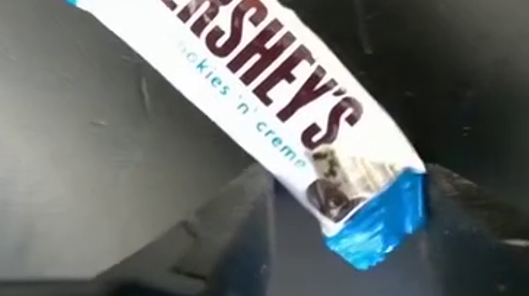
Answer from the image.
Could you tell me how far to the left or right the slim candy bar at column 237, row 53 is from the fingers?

0.023 metres to the left.

